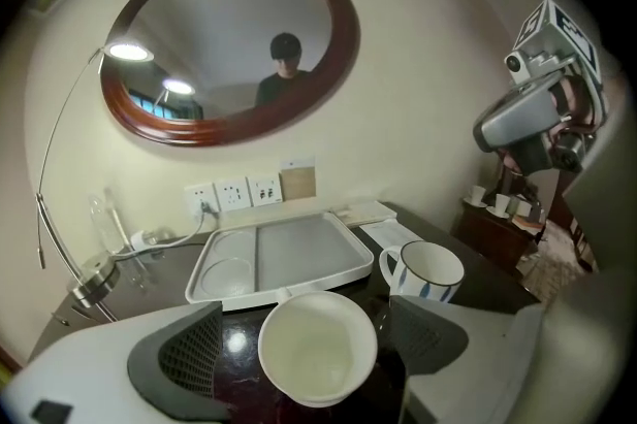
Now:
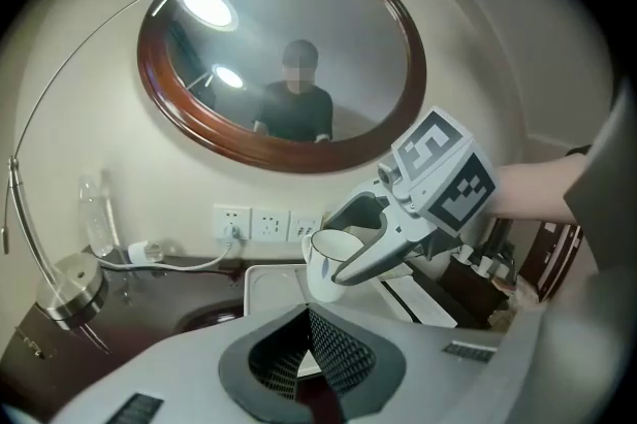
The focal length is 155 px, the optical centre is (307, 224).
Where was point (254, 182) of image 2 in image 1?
[210, 160]
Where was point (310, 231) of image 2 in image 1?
[273, 192]
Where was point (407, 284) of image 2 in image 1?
[387, 227]
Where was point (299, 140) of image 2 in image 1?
[235, 114]
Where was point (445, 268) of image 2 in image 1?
[460, 216]
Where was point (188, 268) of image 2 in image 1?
[172, 244]
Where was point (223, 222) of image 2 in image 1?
[195, 200]
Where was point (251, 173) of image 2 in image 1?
[206, 154]
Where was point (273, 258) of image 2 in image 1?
[246, 225]
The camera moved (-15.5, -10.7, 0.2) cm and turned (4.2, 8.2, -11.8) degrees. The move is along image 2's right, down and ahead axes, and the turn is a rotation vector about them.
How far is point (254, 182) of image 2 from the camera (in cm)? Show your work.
Match in image 1: (210, 160)
Lens distortion: too large to triangulate
Depth ≈ 34.6 cm
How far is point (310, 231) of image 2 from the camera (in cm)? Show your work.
Match in image 1: (273, 192)
Lens distortion: small
Corrected for the turn = (273, 192) rotated by (-4.2, -8.2, 11.8) degrees = (256, 194)
Parallax in x = 256 - 310 = -54 px
Pixels from centre = 256 - 307 = -51 px
Depth = (focal length · move right - pixels from centre · move ahead) / parallax = (155 · (-15.5) - (-51) · 0.2) / (-54) = (-2402.5 - (-10.2)) / (-54) = -2392.3 / (-54) = 44.3 cm
